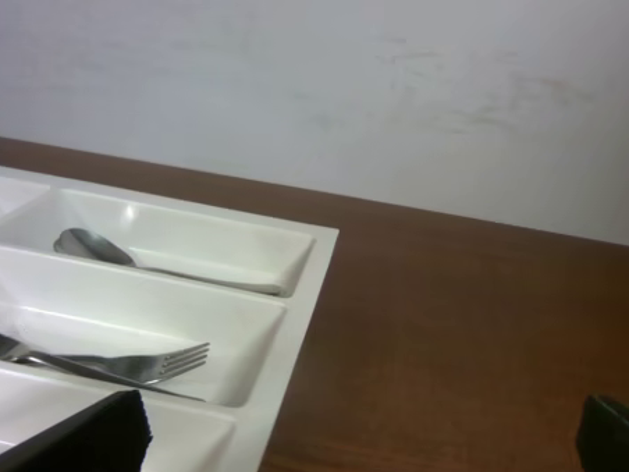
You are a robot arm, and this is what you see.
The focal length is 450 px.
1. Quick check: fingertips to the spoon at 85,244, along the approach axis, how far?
Around 288 mm.
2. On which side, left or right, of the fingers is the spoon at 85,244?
Left.
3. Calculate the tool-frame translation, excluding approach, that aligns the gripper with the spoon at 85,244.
Left: 242 mm; down: 90 mm.
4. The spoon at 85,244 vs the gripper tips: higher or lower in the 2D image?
Higher.
